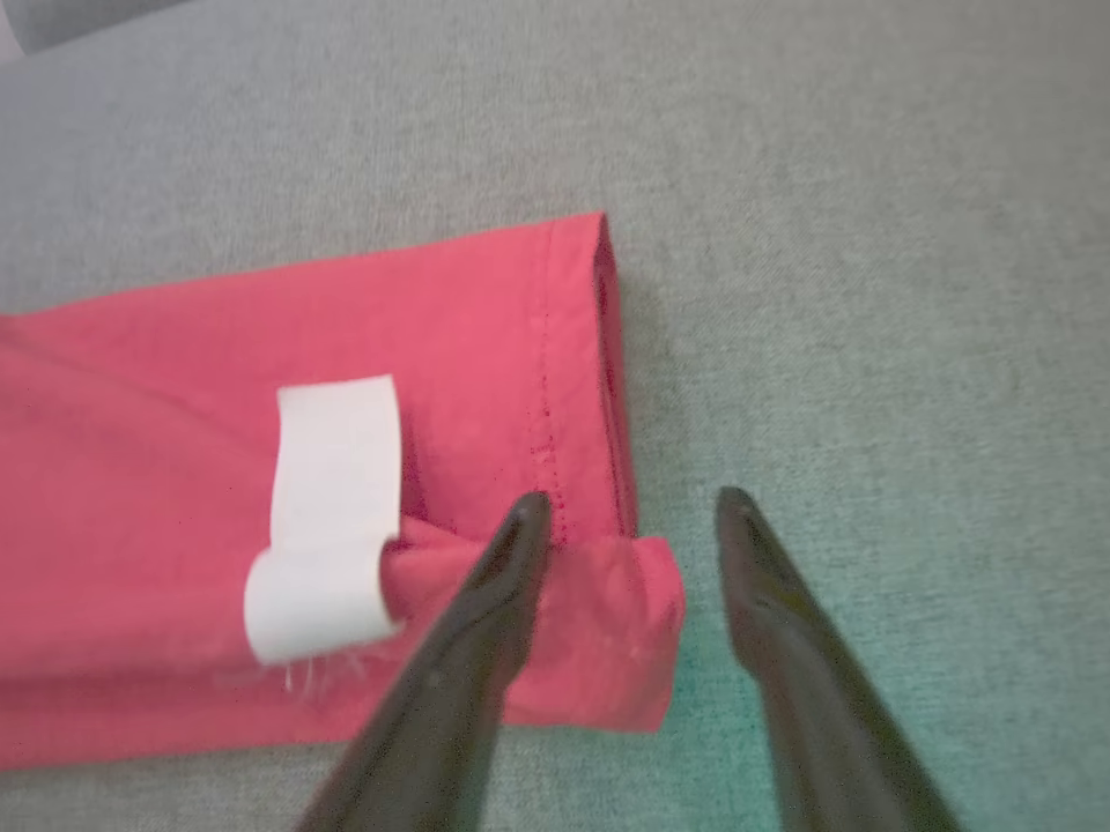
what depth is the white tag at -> Around 119 millimeters.
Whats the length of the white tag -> around 58 millimeters
